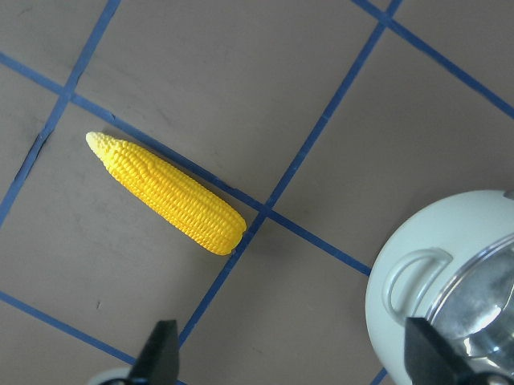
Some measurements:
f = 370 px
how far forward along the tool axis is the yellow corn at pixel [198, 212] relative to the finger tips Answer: 209mm
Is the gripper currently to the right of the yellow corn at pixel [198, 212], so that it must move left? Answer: yes
